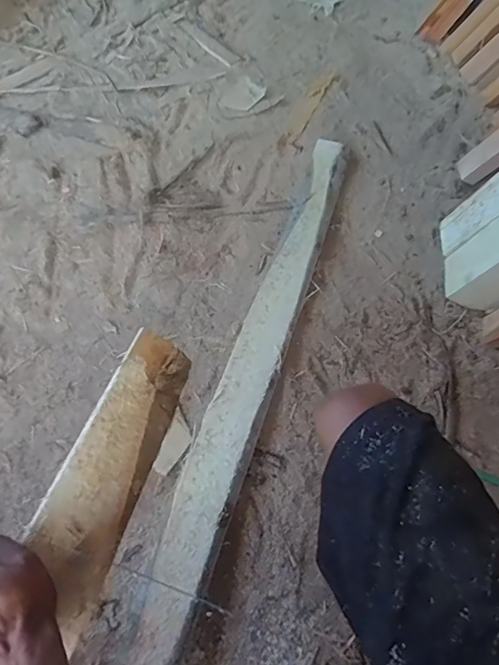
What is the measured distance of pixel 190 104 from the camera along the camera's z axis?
53.95 inches

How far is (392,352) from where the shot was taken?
90.6cm

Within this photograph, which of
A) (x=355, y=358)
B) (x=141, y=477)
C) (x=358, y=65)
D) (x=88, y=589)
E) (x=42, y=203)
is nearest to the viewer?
(x=88, y=589)

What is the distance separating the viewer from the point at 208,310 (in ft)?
3.110

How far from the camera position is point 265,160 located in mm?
1231

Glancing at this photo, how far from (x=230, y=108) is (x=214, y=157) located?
23.1 cm

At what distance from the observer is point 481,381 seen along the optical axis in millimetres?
877

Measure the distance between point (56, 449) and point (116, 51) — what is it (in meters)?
1.295

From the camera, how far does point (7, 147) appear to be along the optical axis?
1.211 m

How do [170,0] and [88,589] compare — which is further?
[170,0]

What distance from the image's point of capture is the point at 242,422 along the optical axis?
31.36 inches

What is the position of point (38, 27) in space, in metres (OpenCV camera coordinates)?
(-0.694, -1.002, 1.543)

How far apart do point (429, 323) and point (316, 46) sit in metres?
1.122

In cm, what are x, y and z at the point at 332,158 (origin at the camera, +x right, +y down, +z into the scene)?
(20.5, -43.0, 115.2)

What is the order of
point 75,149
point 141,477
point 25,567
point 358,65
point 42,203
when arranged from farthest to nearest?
point 358,65 → point 75,149 → point 42,203 → point 141,477 → point 25,567

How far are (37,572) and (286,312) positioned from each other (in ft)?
1.957

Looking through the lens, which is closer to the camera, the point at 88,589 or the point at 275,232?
the point at 88,589

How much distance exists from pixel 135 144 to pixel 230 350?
2.255ft

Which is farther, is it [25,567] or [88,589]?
[88,589]

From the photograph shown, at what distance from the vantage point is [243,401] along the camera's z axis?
2.685ft

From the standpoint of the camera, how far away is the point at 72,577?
46.4cm

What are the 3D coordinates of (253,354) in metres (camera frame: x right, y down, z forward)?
(0.008, 0.040, 0.867)

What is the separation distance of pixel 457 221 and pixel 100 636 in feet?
3.175
